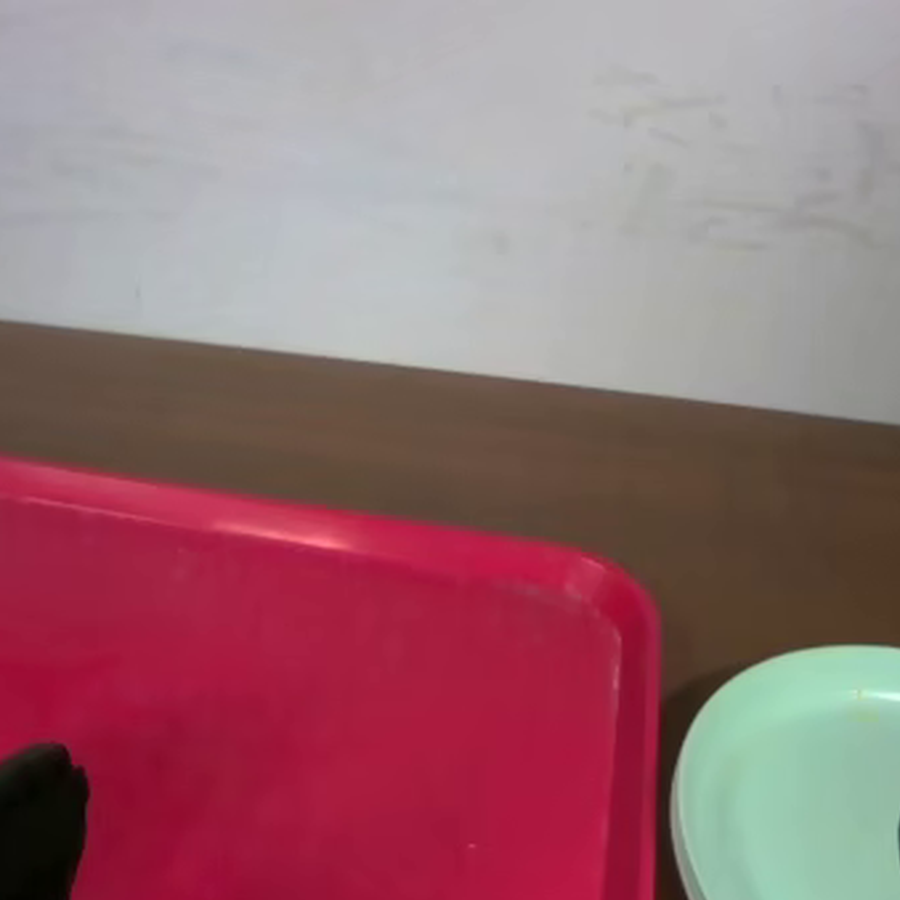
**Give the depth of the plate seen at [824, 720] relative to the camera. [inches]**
13 inches.

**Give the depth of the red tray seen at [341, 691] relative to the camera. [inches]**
14 inches.

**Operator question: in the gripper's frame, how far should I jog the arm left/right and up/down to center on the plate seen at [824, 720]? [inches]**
5 inches to the right / 6 inches down.

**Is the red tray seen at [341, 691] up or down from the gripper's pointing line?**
Down.

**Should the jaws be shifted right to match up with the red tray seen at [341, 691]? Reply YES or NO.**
NO.

